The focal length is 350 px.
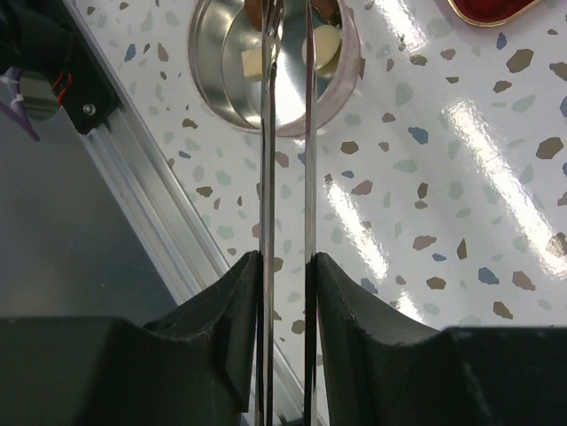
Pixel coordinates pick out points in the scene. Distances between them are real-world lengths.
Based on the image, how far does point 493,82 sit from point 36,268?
600 millimetres

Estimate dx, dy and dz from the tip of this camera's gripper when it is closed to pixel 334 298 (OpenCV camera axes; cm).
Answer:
(1.3, 0.4, -5.4)

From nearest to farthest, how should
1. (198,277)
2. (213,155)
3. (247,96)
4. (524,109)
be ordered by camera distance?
(524,109) < (247,96) < (213,155) < (198,277)

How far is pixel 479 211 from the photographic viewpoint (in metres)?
0.29

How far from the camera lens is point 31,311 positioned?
0.52 meters

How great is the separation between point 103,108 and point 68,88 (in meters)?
0.06

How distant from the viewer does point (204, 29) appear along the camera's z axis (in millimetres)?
297

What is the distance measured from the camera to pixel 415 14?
0.28m

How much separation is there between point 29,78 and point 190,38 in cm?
29.1

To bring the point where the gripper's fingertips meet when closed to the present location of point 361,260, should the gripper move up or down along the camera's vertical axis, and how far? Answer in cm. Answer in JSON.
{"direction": "down", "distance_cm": 2.2}

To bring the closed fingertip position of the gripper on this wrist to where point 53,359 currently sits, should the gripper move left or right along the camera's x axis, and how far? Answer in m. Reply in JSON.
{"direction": "left", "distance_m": 0.021}

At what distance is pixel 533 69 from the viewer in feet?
0.86

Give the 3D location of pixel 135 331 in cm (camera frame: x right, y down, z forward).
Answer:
(-1.7, 1.2, 3.8)

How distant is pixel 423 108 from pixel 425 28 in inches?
2.49

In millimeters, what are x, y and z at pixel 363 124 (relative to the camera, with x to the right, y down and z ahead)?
(66, -84, 312)

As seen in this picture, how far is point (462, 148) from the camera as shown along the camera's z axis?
0.945 ft

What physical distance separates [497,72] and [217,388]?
1.009 ft

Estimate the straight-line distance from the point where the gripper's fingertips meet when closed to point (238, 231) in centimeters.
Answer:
23.1

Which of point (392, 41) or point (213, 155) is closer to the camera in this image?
point (392, 41)

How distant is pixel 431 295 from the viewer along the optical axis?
316 mm

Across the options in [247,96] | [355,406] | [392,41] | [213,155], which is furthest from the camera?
[213,155]

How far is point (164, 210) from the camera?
40.1 cm

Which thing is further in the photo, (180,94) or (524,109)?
(180,94)

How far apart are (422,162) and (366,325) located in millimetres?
257

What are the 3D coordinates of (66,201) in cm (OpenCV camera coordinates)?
(-29.3, -2.2, 45.3)

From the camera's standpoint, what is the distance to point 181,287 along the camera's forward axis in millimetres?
410

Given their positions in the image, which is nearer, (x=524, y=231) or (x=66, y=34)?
(x=524, y=231)
